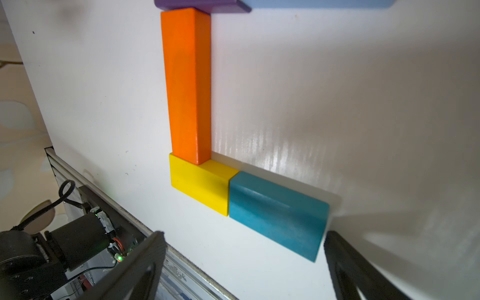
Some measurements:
My fingers reach the yellow block near [200, 187] once I move 3.2 centimetres left, 0.6 centimetres up and 4.0 centimetres forward.
With the gripper as reference, the orange block near [187, 85] sits to the left.
The TCP must translate sideways to align with the teal block near [277, 215], by 2.1 centimetres right.
From the hand camera's perspective, the teal block near [277, 215] is offset from the gripper centerline by 1.0 centimetres up.
The camera is separated from the orange block near [187, 85] by 10.7 centimetres.
